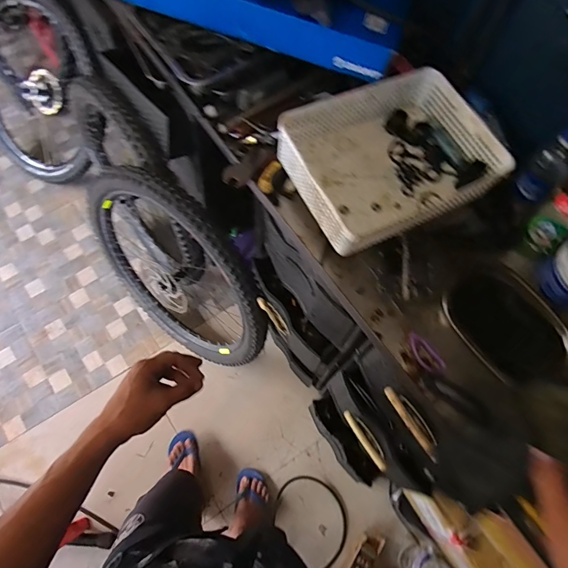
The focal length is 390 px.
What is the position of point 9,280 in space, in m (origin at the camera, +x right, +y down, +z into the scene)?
(-1.090, -0.012, 1.524)

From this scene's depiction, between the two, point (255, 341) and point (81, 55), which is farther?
point (81, 55)

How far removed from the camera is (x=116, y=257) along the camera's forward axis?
52.57 inches

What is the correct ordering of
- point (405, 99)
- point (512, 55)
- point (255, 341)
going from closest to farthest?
point (512, 55)
point (405, 99)
point (255, 341)

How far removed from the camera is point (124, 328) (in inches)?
57.81

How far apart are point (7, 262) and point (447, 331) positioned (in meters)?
1.642

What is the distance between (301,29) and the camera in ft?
2.215

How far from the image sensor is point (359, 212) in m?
0.690

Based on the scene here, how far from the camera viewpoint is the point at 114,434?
16.94 inches

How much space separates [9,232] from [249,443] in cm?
130.4

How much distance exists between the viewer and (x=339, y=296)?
2.201 feet

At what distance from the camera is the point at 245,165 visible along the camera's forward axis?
727mm

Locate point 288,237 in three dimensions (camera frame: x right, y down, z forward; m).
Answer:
(0.007, -0.083, 0.729)

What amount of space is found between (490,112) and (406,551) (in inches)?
47.07

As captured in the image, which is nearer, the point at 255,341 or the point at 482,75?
the point at 482,75

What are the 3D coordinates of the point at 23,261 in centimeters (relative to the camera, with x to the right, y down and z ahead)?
(-105.3, -8.8, 155.8)

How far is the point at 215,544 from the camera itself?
52.7 cm

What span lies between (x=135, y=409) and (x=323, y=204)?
395 mm

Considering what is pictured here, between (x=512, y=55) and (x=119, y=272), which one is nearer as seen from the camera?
(x=512, y=55)

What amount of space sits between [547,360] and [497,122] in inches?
16.39

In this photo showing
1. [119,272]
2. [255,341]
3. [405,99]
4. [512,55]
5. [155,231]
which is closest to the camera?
[512,55]

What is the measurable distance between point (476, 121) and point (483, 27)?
13.7 cm

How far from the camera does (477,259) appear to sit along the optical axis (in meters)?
0.666
